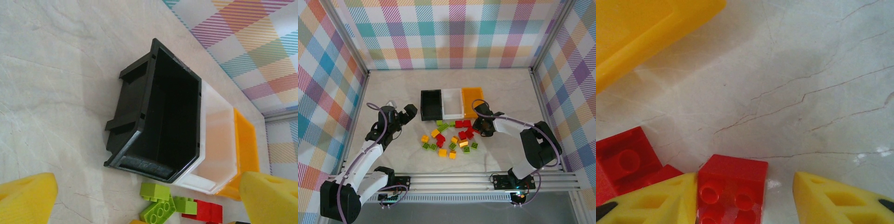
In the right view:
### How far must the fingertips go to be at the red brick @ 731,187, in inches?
0.4

